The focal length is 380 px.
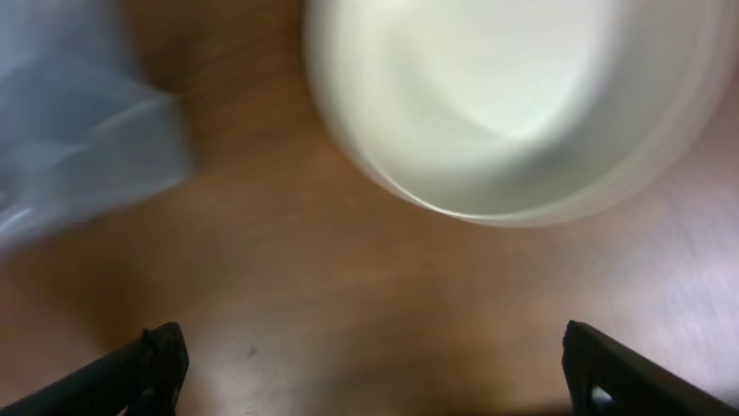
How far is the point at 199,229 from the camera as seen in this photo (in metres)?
0.319

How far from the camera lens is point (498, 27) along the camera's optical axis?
24.4 centimetres

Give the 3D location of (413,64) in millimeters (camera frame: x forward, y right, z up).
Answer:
(259, 33, 99)

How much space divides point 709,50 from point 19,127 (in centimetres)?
55.1

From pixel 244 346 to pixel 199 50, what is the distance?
248mm

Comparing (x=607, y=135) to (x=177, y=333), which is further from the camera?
(x=607, y=135)

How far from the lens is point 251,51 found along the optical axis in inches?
11.35

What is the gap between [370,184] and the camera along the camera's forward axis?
0.278 meters

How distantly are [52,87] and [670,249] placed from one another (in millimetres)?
511

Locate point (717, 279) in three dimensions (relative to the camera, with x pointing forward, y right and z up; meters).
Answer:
(0.232, 0.220, -0.045)

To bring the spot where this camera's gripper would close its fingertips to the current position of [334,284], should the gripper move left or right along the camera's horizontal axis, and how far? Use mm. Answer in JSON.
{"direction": "left", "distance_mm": 25}

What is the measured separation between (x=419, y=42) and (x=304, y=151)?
0.375 ft

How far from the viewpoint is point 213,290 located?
1.059 feet

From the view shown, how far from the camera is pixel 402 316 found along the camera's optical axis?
11.18 inches

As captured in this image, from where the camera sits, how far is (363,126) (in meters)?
0.274

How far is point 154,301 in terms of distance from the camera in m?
0.340

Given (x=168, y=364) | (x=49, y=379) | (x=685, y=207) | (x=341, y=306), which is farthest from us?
(x=49, y=379)

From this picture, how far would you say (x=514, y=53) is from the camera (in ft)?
0.800

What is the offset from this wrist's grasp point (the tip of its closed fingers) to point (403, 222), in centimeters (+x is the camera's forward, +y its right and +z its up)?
(18.1, 2.8, 2.3)

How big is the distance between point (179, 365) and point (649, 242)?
27.2cm

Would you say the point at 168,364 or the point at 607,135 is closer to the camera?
the point at 168,364

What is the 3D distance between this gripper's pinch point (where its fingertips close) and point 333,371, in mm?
233

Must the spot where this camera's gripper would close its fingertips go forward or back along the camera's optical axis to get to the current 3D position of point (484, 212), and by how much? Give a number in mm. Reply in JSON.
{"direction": "forward", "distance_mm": 166}

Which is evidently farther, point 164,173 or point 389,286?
point 164,173

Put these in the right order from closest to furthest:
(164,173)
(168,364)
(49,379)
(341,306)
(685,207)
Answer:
(168,364) < (685,207) < (341,306) < (164,173) < (49,379)

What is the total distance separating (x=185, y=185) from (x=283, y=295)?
4.93 inches

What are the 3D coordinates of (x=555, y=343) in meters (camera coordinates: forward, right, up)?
(0.260, 0.133, -0.096)
